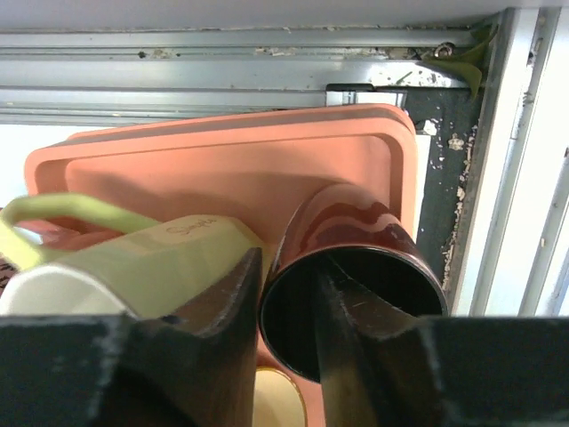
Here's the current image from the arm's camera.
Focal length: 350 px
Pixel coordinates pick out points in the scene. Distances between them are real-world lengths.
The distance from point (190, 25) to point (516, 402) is 27.4 cm.
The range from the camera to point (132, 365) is 3.3 cm.
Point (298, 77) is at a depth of 24.4 cm.
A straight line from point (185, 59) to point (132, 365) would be 26.7 cm long.
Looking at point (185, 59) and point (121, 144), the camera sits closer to point (121, 144).
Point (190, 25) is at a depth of 24.1 cm.
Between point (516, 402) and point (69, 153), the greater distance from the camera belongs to point (69, 153).
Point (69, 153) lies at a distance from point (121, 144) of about 3.4 cm.
